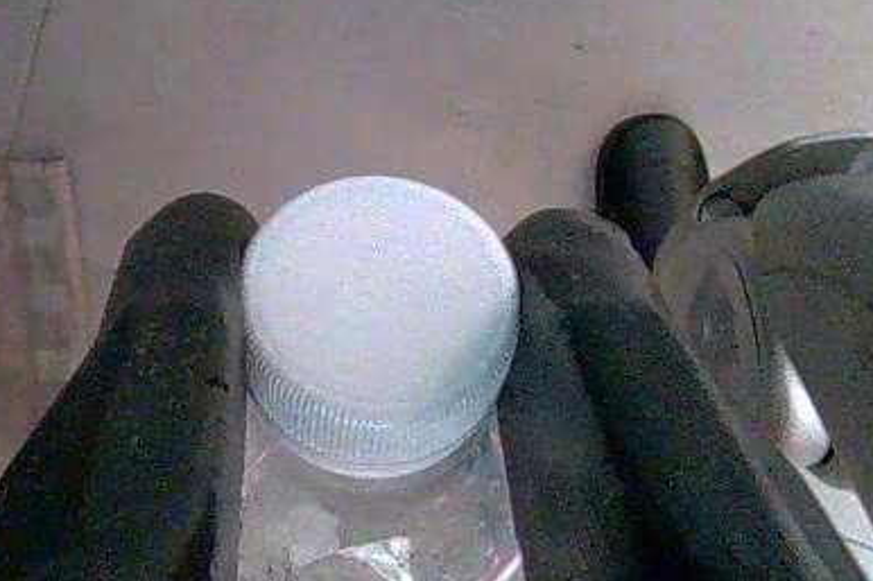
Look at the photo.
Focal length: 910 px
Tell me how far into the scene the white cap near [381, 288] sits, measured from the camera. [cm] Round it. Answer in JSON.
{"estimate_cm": 8}

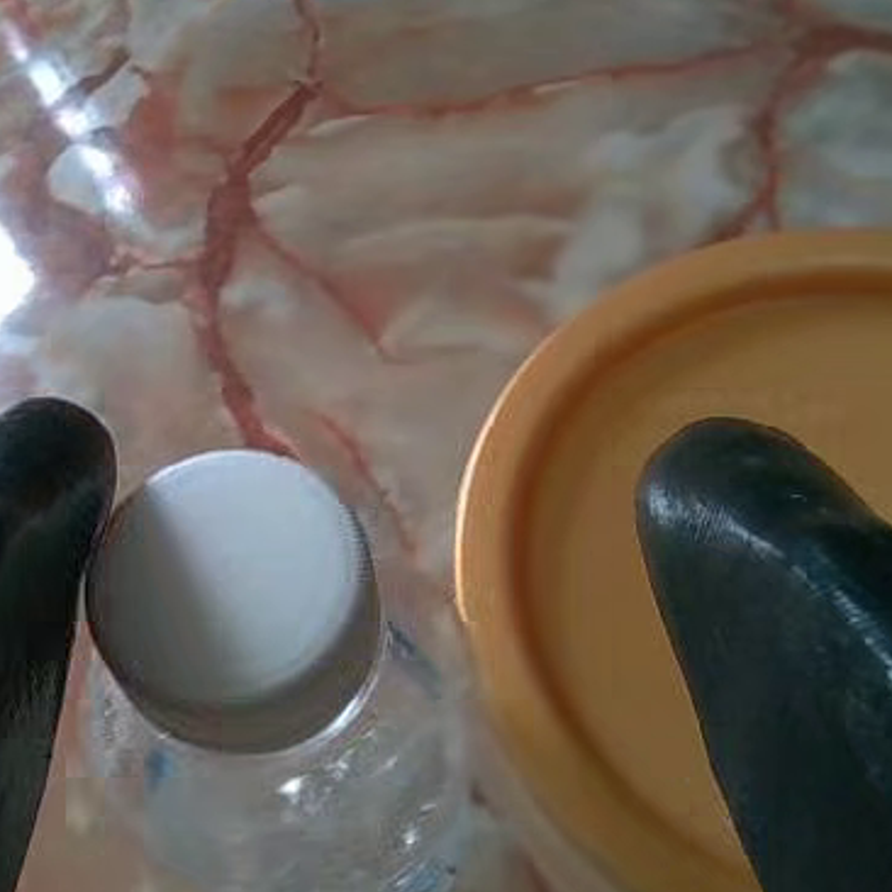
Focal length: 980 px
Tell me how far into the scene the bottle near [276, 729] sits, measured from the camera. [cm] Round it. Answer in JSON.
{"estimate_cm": 9}

